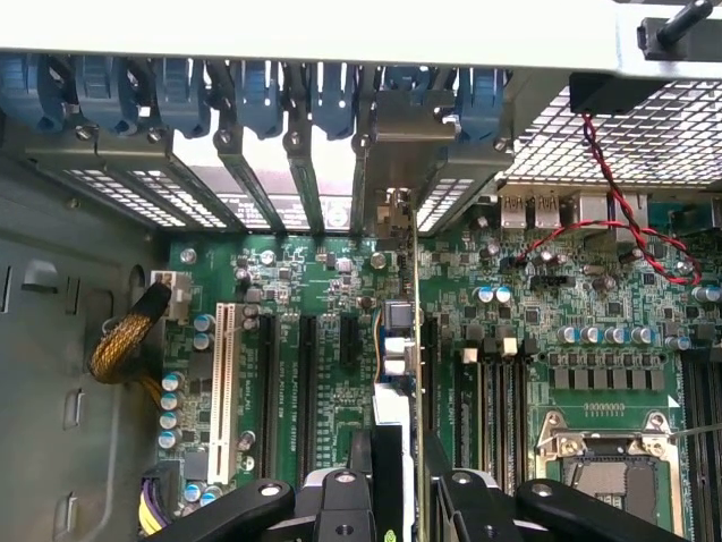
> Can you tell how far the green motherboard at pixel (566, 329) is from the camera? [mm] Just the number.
233
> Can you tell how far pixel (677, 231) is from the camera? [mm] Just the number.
246
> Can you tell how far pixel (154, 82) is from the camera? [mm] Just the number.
122
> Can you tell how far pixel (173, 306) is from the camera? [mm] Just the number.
215
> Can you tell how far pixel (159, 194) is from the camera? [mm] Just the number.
170
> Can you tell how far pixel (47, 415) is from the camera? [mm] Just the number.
152
